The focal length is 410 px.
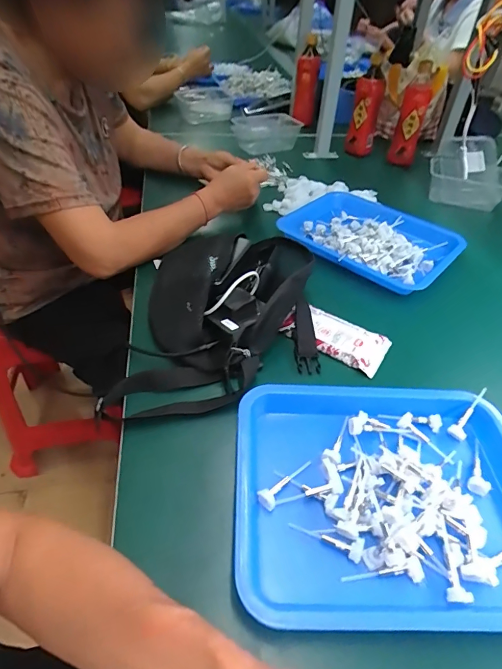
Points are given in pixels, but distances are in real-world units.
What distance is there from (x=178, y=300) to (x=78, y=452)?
35.55 inches

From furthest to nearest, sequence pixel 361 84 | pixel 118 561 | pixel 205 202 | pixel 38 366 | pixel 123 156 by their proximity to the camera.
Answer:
pixel 38 366 > pixel 361 84 > pixel 123 156 > pixel 205 202 > pixel 118 561

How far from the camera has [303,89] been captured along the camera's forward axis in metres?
1.181

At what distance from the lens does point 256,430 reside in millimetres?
432

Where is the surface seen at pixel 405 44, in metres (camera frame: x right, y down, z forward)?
(0.434, -0.818, 1.143)

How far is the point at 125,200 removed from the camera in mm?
1219

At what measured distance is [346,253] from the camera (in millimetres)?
675

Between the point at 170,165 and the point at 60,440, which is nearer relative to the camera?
the point at 170,165

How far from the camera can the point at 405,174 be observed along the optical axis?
1.024 m

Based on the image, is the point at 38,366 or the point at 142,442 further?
the point at 38,366

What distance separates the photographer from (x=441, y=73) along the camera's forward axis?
1050mm

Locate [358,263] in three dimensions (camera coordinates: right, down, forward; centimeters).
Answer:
(17.4, -11.4, 65.7)

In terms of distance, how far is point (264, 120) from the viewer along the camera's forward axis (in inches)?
45.19

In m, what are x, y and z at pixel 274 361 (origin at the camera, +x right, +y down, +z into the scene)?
(0.030, 0.034, 0.519)

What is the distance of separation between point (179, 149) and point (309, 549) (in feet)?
2.673

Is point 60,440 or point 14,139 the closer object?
point 14,139

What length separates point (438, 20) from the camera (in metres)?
1.905

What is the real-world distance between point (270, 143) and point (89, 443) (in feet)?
3.395

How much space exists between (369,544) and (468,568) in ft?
0.261

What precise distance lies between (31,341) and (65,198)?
14.73 inches

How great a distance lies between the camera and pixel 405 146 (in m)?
1.026

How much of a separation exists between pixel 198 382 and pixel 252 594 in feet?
0.769

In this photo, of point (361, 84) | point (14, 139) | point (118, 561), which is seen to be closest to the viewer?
point (118, 561)
